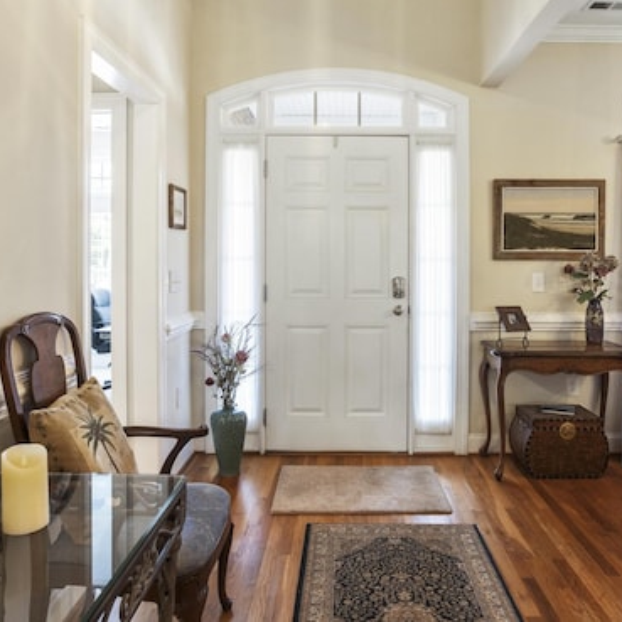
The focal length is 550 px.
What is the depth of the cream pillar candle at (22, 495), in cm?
118.9
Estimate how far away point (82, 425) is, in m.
1.665
